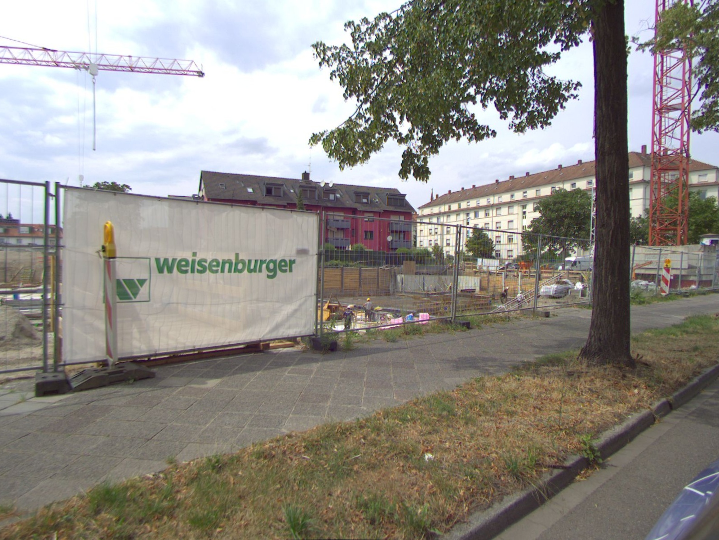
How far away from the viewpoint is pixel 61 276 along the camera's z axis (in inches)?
173

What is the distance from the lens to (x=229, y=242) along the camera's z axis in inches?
223

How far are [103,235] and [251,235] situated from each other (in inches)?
70.5

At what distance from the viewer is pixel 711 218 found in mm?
41696

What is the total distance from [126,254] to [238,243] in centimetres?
139

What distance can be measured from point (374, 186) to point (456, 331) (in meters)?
70.7

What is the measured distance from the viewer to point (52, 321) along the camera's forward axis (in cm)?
439

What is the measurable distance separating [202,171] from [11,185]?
63982 millimetres

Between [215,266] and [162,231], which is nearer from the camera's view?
[162,231]

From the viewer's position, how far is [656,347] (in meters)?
7.23

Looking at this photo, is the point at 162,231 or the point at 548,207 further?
the point at 548,207

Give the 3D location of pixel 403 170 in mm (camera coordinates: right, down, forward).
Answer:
(572, -1240, 5826)

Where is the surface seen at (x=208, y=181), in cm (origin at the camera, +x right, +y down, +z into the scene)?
(-2138, -1211, 6216)

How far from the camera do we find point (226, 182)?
63.3 metres

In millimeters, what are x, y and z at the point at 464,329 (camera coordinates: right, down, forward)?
(1969, 1067, 8488)

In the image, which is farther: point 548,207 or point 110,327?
point 548,207

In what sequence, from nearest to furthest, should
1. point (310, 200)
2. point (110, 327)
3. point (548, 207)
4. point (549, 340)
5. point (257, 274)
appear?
point (110, 327) → point (257, 274) → point (549, 340) → point (548, 207) → point (310, 200)

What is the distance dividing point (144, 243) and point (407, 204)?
71.5 m

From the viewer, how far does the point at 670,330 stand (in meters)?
9.17

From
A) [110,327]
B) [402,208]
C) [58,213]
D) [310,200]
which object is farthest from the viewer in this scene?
[402,208]

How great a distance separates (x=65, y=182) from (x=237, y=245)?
201 cm

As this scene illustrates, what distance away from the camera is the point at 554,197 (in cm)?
5396

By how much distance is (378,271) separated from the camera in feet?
185
